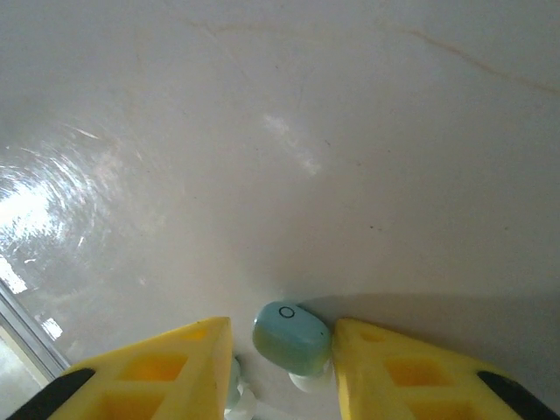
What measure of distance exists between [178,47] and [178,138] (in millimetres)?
23

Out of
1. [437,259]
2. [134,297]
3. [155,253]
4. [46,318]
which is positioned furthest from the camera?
[46,318]

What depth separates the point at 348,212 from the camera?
0.08 meters

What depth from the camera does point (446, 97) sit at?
0.191 ft

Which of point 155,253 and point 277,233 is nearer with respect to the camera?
point 277,233

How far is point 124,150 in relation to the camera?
0.344ft

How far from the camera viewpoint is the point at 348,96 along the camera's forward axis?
0.217 ft

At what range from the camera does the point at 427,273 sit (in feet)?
0.24

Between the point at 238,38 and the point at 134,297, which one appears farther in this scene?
the point at 134,297

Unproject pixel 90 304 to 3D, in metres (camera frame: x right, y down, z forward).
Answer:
(-0.090, 0.045, 0.163)

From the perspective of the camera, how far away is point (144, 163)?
103mm

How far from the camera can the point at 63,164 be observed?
125mm

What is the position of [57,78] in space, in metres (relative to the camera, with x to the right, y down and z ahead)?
(-0.069, -0.041, 0.107)

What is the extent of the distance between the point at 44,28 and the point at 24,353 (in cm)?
25.7

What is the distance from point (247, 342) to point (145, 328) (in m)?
0.06

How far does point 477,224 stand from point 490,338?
1.04 inches

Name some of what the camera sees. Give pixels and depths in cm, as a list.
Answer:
- pale blue-green earbud [293,339]: 8.6 cm

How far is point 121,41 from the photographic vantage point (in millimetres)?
88
